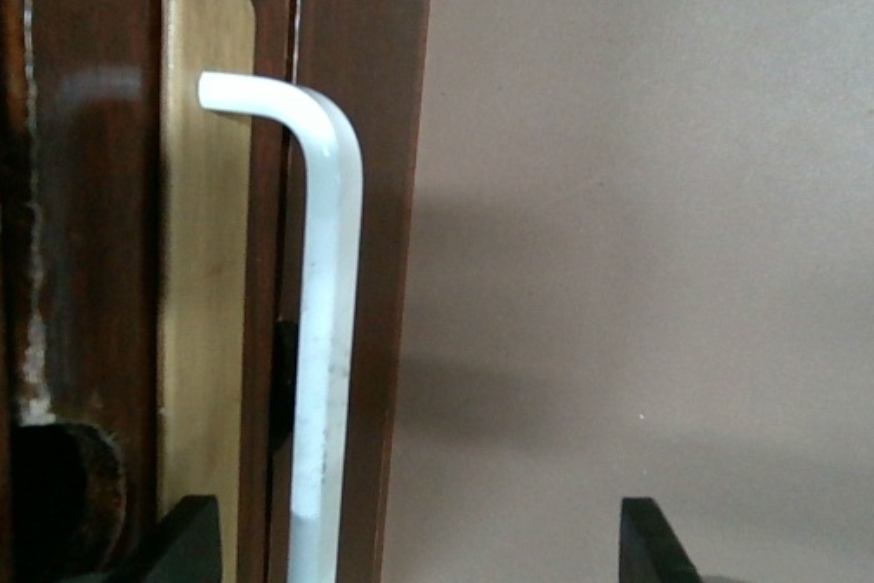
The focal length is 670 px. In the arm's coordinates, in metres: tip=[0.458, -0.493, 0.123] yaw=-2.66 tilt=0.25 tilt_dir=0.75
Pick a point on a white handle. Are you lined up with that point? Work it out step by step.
White handle: at (314, 118)
Spot straight below the gripper: (513, 380)
Gap right in the picture ≈ -0.011 m
Gap up in the picture ≈ 0.098 m
Picture right, in the arm's axes = (cos(yaw), sin(yaw)) = (cos(-2.66), sin(-2.66)) = (-0.886, -0.463)
Picture up, in the arm's axes = (-sin(yaw), cos(yaw)) = (0.463, -0.886)
Move = gap right × picture right + gap up × picture up = -0.011 × (-0.886, -0.463) + 0.098 × (0.463, -0.886) = (0.055, -0.082) m
Goal = tip + move = (0.458, -0.493) + (0.055, -0.082) = (0.513, -0.575) m
Distance to move = √(0.055² + (-0.082)²) = 0.099 m
Lined up (within 0.02 m)? 0.099 ≥ 0.02, so no
